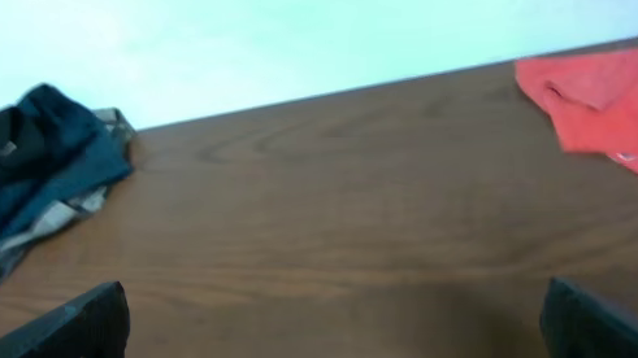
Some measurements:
Depth of point [202, 73] from the viewer in cm? Just the number.
=> 62.8
Which is further off, point [251, 105] or point [198, 182]?
=> point [251, 105]
Tell me how far into the scene point [116, 263] sits, measured from the camera. I need it in cm. Just the number.
=> 50.1
what depth is point [302, 64] at
I need it in cm. Just the number.
=> 60.1
